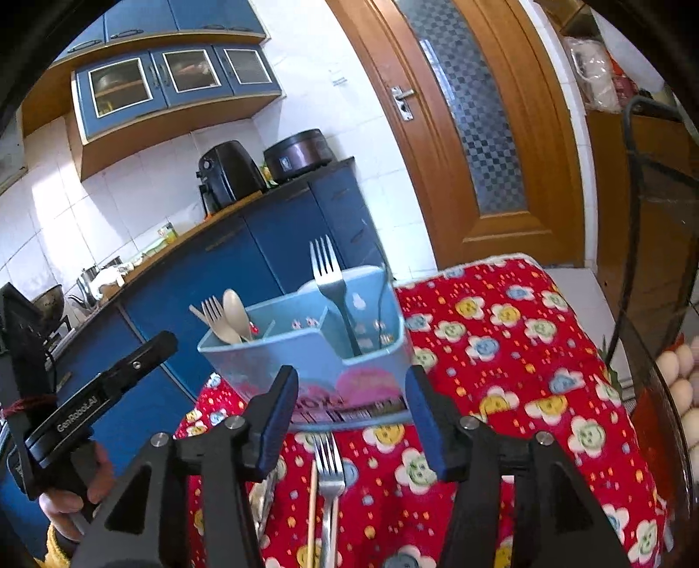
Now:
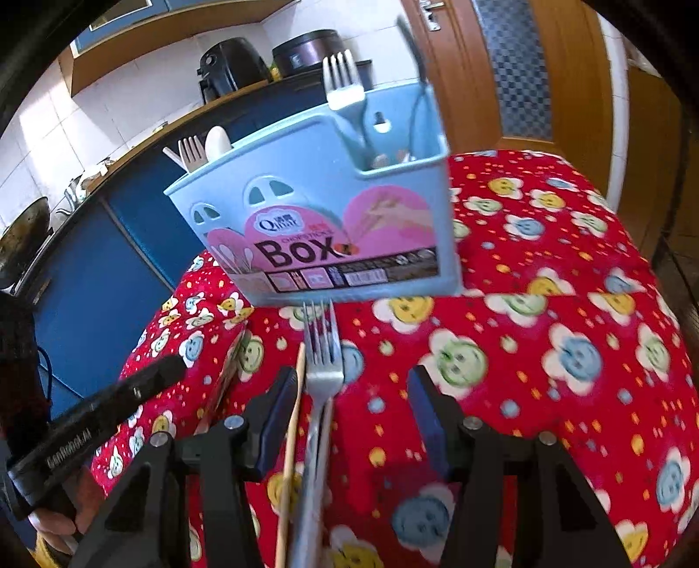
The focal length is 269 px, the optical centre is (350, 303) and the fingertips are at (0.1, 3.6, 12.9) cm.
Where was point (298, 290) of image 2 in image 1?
[308, 423]
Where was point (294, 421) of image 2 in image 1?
[312, 512]
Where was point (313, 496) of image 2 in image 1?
[329, 558]
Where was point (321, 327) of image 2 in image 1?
[326, 449]
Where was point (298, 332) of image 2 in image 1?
[310, 454]
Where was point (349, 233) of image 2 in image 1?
[341, 394]
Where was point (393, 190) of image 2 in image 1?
[368, 369]
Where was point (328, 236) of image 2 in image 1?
[326, 395]
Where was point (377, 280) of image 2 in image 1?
[363, 417]
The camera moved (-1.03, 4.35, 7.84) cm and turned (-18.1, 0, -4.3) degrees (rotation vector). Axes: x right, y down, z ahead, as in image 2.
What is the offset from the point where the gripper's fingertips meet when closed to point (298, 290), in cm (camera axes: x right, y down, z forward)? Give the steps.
Same point in image 1: (308, 423)
Lens distortion: too large to triangulate
Depth ≈ 19.8 cm
Right of the camera = (x − centre x) × depth / focal length = (298 − 350) × 19.8 / 269 = -3.8 cm
Down from the camera = (y − centre y) × depth / focal length = (290 − 303) × 19.8 / 269 = -1.0 cm
Offset = (right, down, depth) − fingertips = (-3.8, -1.0, 19.8) − (0.1, 3.6, 12.9) = (-3.9, -4.6, 6.9) cm
Between the fingers? no
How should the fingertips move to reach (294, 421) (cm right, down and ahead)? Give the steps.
Same point in image 1: (312, 512)
Lens distortion: too large to triangulate
Depth ≈ 14.7 cm
Right of the camera ≈ -3.4 cm
Down from the camera ≈ 7.0 cm
Offset = (right, down, depth) − fingertips = (-3.4, 7.0, 14.7) − (0.1, 3.6, 12.9) = (-3.5, 3.4, 1.8) cm
Between the fingers? no
